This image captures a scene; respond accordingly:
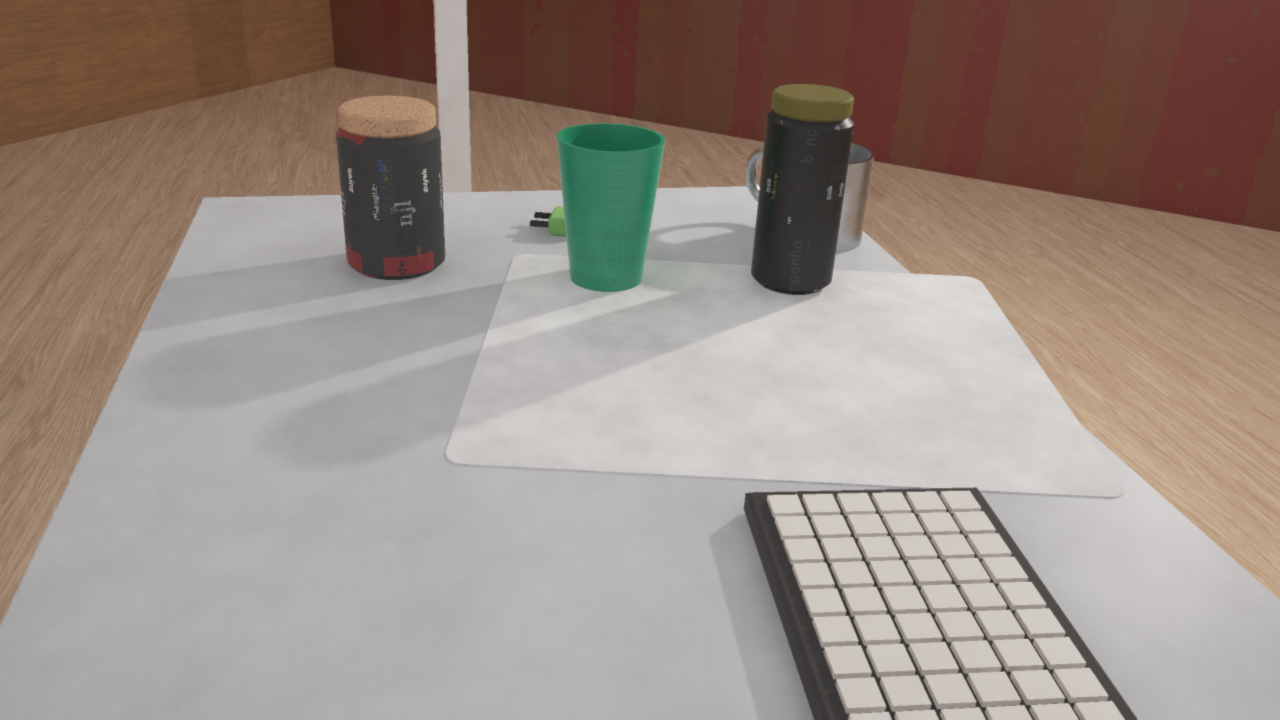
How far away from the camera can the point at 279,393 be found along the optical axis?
65.6cm

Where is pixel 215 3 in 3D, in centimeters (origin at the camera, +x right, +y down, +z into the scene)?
(-163.4, -137.2, 403.6)

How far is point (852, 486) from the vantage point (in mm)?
593

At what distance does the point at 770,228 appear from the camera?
2.664 feet

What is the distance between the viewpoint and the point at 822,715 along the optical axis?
16.61 inches

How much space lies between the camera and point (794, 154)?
77.7 centimetres

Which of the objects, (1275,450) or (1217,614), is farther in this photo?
(1275,450)

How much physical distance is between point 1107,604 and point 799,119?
16.05 inches

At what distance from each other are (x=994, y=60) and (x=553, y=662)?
11.146 feet

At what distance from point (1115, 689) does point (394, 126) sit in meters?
0.588

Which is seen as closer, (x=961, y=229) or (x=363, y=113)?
(x=363, y=113)

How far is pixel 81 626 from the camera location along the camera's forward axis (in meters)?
0.464

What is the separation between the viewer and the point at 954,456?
626 mm

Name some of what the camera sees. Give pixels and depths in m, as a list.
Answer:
- jar (802, 188): 0.787 m

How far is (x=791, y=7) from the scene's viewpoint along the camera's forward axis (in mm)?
3669

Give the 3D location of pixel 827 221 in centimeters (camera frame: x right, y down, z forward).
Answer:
(14.4, -10.6, 80.4)

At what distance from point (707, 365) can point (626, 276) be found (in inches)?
5.31

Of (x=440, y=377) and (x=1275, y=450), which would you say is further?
(x=1275, y=450)
